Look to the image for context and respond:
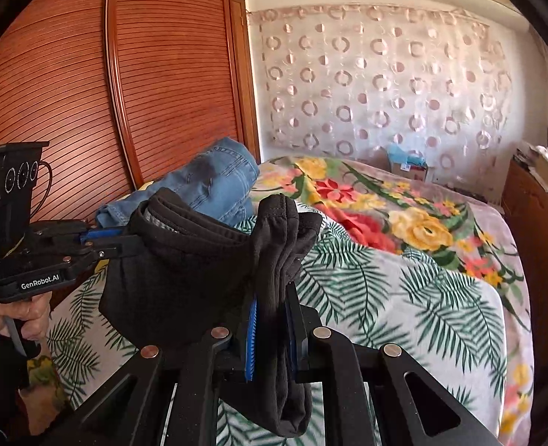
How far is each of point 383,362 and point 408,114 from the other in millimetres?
1965

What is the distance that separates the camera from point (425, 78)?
1208 millimetres

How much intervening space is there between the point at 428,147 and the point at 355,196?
42.68 inches

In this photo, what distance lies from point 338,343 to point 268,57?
2293mm

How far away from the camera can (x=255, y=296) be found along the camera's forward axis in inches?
4.15

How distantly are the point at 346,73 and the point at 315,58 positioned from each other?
0.294m

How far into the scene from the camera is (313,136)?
1.979 meters

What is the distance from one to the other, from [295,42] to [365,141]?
1075mm

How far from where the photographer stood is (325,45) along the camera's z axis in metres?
1.453

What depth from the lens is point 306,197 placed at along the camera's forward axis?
3.340ft

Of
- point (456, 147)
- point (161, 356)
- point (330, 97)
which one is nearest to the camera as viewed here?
point (161, 356)

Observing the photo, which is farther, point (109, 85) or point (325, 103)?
point (325, 103)

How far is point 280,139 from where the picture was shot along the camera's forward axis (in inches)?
85.22

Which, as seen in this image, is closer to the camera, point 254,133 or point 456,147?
point 456,147

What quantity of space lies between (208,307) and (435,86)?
6.550 ft

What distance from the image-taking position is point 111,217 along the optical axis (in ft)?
1.000

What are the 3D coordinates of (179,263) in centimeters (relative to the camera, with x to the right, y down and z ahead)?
(-7.0, 2.9, 15.8)

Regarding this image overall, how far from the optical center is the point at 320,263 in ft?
1.138

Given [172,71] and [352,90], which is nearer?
[172,71]

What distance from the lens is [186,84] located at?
2.765ft

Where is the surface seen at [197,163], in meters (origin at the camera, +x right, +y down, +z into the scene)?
(-0.137, -0.108, 0.389)

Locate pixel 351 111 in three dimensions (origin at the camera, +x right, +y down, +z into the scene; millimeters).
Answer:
(652, -931, 1684)

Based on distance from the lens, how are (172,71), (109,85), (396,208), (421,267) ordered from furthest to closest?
(396,208), (172,71), (109,85), (421,267)
